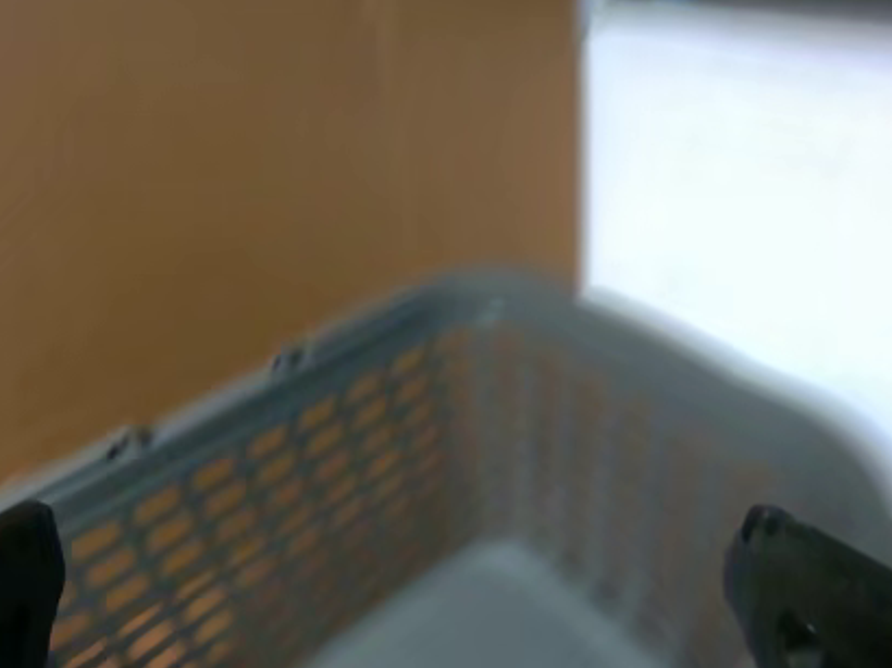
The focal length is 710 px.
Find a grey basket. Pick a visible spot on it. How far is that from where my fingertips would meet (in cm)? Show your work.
Where the fingertips would meet: pixel (381, 544), depth: about 9.5 cm
Grey basket: pixel (488, 421), depth: about 49.2 cm
Forward = object depth - fingertip depth = 49.2 - 9.5 = 39.7 cm
Right of the fingertips: about 7.0 cm
Down from the fingertips: about 5.5 cm
Total distance = sqrt(forward^2 + right^2 + down^2) = sqrt(39.7^2 + 7.0^2 + 5.5^2) = 40.7 cm
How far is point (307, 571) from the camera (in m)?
0.48
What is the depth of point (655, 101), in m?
0.62
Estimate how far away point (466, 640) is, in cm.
51.4
